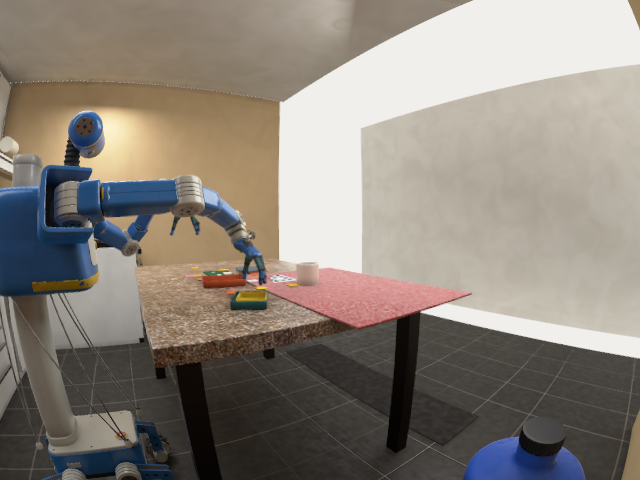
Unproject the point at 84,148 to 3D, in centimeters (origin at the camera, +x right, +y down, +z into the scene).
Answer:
(-71.3, -27.7, 75.3)

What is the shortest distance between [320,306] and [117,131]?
3.191 meters

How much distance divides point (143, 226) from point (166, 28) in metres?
1.892

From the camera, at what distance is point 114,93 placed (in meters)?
2.768

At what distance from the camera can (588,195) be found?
93.69 inches

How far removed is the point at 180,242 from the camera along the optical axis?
3345mm

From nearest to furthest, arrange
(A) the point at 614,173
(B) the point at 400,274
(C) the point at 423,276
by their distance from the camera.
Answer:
(A) the point at 614,173, (C) the point at 423,276, (B) the point at 400,274

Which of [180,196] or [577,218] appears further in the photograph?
[577,218]

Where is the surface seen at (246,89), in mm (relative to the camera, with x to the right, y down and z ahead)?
(-889, -1821, 3489)

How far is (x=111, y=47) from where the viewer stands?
2.070 metres

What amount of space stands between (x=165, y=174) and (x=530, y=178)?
13.259 feet

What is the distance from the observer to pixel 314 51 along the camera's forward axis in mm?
2644

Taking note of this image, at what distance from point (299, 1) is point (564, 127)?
112.43 inches

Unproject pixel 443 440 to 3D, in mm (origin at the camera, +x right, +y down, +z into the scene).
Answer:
(609, 989, 1273)

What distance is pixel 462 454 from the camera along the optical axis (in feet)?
3.772

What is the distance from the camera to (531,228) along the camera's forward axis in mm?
2958

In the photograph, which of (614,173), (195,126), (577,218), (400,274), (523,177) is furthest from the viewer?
(400,274)

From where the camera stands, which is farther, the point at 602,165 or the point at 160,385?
the point at 602,165

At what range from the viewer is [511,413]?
139.7 cm

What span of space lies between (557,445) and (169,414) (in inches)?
70.92

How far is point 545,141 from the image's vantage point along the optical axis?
2.726 metres

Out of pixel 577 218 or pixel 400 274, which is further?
pixel 400 274

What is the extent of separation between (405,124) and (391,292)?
3857mm
